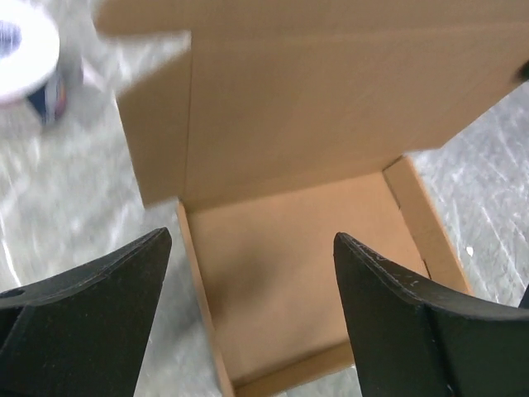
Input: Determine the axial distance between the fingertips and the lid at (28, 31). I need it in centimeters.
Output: About 11.2 cm, forward only.
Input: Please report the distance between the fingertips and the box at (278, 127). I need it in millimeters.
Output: I estimate 70 mm.
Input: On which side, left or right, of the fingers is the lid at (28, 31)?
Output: Left!
